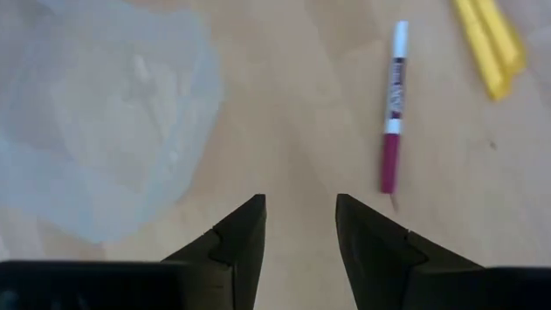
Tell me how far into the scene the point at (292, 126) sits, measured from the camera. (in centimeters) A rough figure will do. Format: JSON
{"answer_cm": 23}
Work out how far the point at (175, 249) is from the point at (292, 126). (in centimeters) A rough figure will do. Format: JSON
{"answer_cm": 14}
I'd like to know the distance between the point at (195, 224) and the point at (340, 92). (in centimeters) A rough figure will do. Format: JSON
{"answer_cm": 16}
